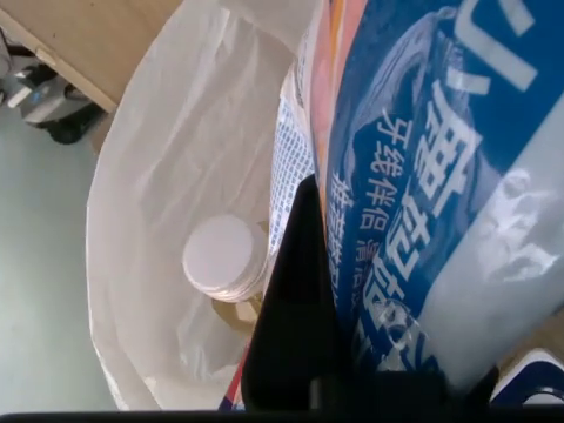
From the camera, how far is point [428, 342]?
(1) 18.0 centimetres
(2) 3.5 centimetres
(3) 6.1 centimetres
(4) 10.5 centimetres
Answer:
3
From the camera, how far is point [194, 135]?
(1) 11.5 centimetres
(2) 23.8 centimetres
(3) 5.6 centimetres
(4) 49.1 centimetres
Answer:
2
From the camera, how far is point [307, 217]?
(1) 3.0 centimetres
(2) 5.2 centimetres
(3) 15.4 centimetres
(4) 9.0 centimetres
Answer:
4
From the camera, how far is point [391, 208]?
(1) 6.7 centimetres
(2) 4.6 centimetres
(3) 3.1 centimetres
Answer:
1
From the camera, how far is point [259, 65]?
(1) 8.3 centimetres
(2) 14.3 centimetres
(3) 4.8 centimetres
(4) 24.7 centimetres
Answer:
4
From the camera, how far is point [286, 373]?
(1) 4.5 centimetres
(2) 2.9 centimetres
(3) 10.4 centimetres
(4) 6.8 centimetres
Answer:
4
Looking at this photo, what's the depth of point [254, 59]?
(1) 24.4 centimetres
(2) 14.5 centimetres
Answer:
1
Q: distance between point [391, 208] and point [286, 373]?
(1) 2.2 centimetres
(2) 3.5 centimetres
Answer:
2
